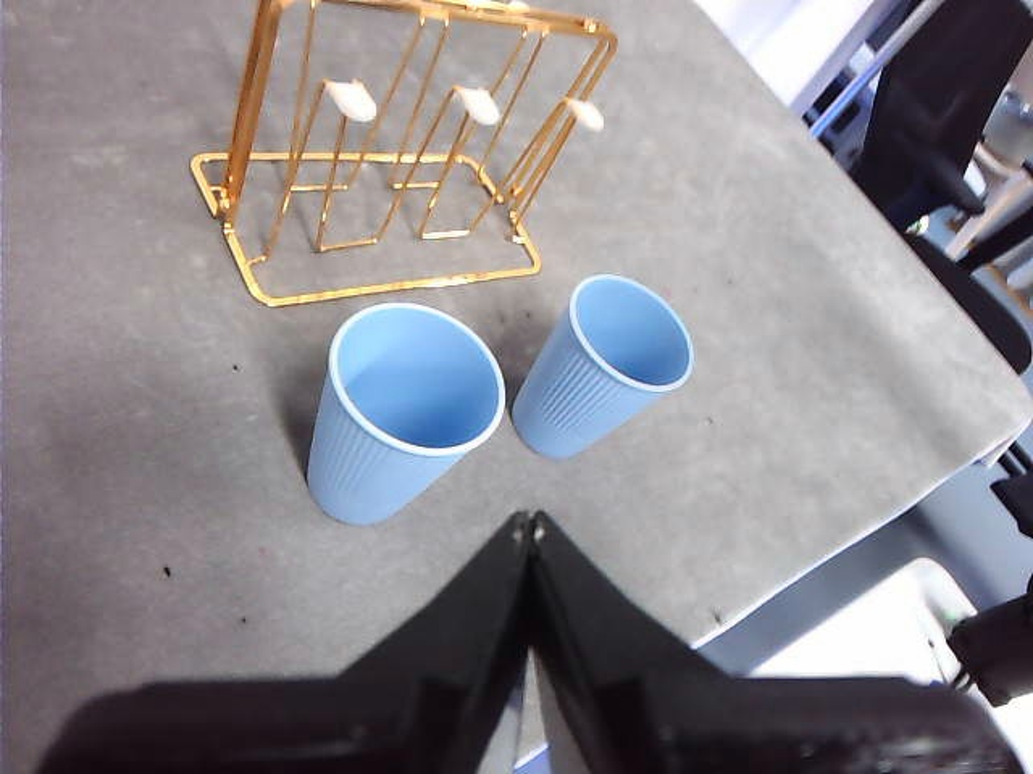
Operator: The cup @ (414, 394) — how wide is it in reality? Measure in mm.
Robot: My estimate is 108 mm.
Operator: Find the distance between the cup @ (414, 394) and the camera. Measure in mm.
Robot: Close to 397 mm.
